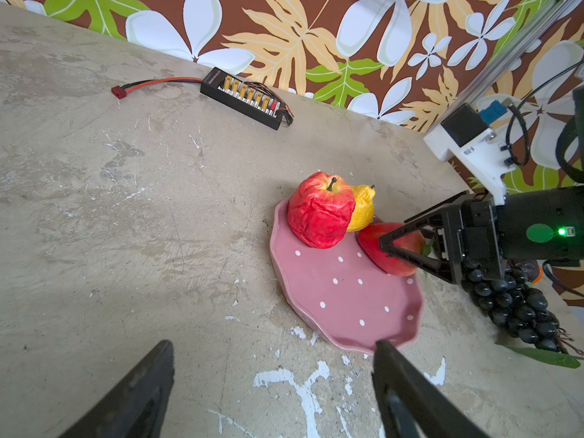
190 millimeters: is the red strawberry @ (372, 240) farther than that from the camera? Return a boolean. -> true
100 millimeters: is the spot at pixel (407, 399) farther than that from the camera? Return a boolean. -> false
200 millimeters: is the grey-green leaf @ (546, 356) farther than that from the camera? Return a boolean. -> true
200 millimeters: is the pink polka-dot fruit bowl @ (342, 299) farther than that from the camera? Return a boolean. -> true
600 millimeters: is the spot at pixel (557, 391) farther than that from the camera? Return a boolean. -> false
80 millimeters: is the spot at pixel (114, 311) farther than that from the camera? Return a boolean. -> true
